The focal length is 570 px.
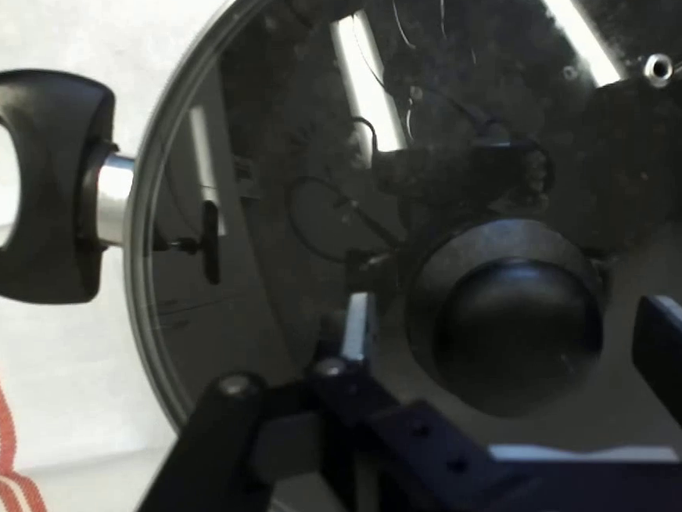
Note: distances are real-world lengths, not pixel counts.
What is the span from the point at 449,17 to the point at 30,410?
32.2cm

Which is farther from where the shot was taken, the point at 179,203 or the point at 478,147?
the point at 179,203

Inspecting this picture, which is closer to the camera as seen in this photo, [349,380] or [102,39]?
[349,380]

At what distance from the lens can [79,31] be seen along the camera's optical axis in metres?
0.293

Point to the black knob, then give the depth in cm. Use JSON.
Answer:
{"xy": [518, 343], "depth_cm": 14.6}

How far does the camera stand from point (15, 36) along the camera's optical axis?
29.7cm

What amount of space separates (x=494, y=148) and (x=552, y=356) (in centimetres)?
6.2

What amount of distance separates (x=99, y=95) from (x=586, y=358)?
17.8 cm

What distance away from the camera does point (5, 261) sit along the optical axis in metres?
0.211

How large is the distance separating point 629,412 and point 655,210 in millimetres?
67

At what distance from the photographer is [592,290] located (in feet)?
0.482

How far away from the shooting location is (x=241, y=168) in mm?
187

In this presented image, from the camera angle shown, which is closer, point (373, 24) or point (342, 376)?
point (342, 376)

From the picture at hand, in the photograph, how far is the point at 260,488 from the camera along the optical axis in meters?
0.113

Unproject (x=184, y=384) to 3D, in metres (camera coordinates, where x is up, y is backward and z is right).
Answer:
(-0.047, -0.218, -0.057)

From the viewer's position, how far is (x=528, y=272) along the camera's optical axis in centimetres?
14.6

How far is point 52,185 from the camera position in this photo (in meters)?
0.207

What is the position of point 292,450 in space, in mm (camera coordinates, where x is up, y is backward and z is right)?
(-38, -113, -9)
